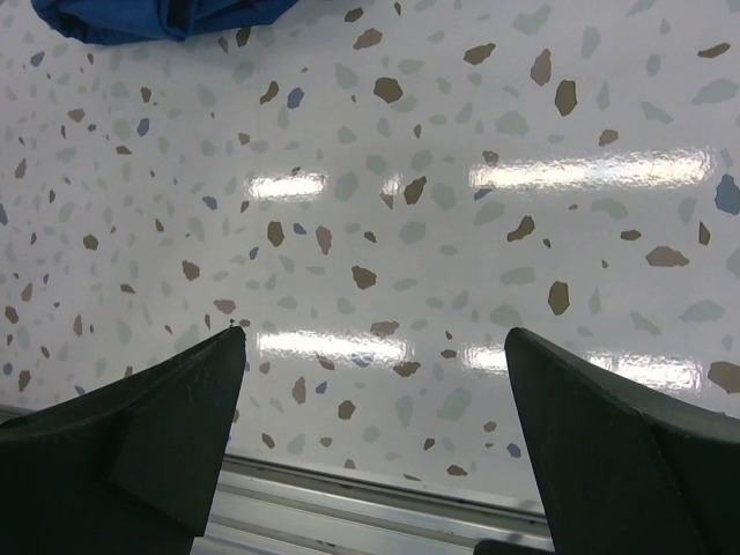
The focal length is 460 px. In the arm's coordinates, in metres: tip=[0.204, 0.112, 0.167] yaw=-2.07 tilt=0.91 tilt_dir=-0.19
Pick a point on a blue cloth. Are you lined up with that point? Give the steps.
Blue cloth: pixel (150, 26)
Where the gripper would land, going straight down: (464, 306)
Offset right in the image ≈ -0.184 m
Offset up in the image ≈ 0.177 m
Image right, in the arm's axes = (cos(yaw), sin(yaw)) = (cos(-2.07), sin(-2.07)) = (-0.479, -0.878)
Image up, in the arm's axes = (-sin(yaw), cos(yaw)) = (0.878, -0.479)
Move = offset right · image right + offset up · image up = -0.184 · (-0.479, -0.878) + 0.177 · (0.878, -0.479) = (0.244, 0.077) m
Target = tip + move = (0.204, 0.112) + (0.244, 0.077) = (0.448, 0.189) m
Distance to move = √(0.244² + 0.077²) = 0.256 m
Lined up (within 0.02 m)? 0.256 ≥ 0.02, so no
